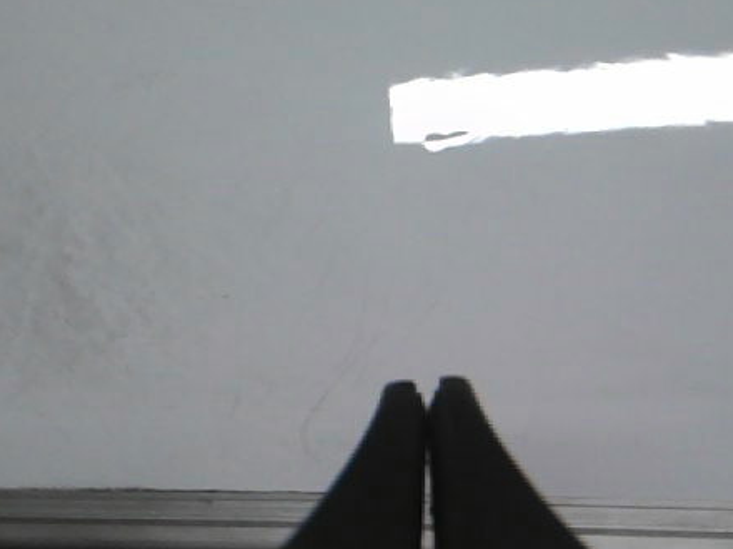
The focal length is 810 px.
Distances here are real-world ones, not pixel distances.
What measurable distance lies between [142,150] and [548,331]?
17.6 centimetres

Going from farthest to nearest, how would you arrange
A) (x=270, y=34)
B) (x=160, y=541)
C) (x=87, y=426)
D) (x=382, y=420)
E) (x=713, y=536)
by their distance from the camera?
(x=270, y=34), (x=87, y=426), (x=160, y=541), (x=713, y=536), (x=382, y=420)

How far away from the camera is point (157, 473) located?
0.968ft

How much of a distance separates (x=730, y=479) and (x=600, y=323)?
60mm

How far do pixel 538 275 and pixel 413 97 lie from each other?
8.5cm

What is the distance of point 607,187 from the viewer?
27.8cm

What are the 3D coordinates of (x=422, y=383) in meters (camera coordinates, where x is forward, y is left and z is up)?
(0.278, -0.019, -0.037)

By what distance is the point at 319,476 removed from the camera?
0.28 meters

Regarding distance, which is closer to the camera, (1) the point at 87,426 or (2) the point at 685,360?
(2) the point at 685,360

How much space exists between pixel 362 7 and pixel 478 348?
14.5 centimetres

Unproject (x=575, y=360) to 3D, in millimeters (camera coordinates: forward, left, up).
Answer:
(266, -69, -28)

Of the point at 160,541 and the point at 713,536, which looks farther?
the point at 160,541

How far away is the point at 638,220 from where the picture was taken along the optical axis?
273 mm

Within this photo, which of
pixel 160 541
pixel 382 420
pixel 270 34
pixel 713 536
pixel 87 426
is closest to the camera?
pixel 382 420

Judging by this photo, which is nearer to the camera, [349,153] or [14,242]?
[349,153]

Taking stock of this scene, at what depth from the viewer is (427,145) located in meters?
0.30

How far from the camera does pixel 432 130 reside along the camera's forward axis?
0.988 ft

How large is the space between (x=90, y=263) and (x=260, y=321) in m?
0.07

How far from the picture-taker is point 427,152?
299mm

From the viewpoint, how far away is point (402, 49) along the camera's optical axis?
0.31 metres

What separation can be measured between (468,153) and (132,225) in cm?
13.3

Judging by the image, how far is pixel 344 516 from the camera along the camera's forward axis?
0.270ft

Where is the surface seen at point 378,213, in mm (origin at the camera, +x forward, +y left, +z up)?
(298, -5, 22)
